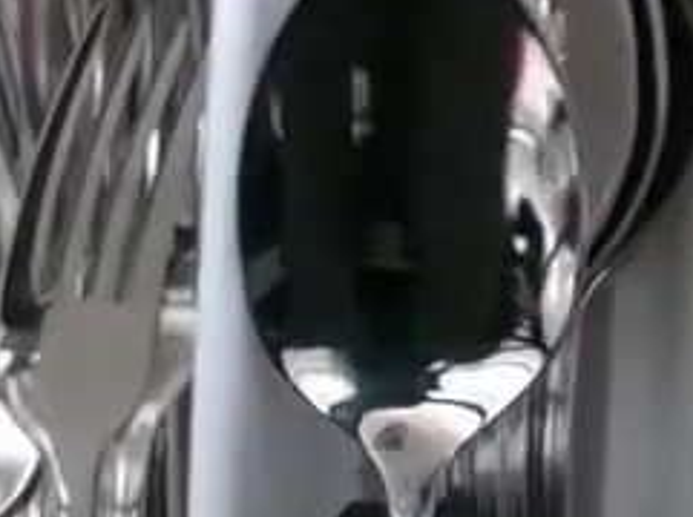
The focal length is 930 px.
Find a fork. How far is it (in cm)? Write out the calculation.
Position in the image: (90, 380)
Edges: (40, 358), (148, 379)
Span in the image = √((148 − 40)² + (379 − 358)²) = 110 px
True span ≈ 1.4 cm
Depth = focal length × true span / span in the image = 930 × 1.4 / 110 = 11.8 cm
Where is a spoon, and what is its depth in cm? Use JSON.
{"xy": [409, 156], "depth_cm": 9.7}
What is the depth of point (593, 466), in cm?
11.7
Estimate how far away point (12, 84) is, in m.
0.119
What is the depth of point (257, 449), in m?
0.106
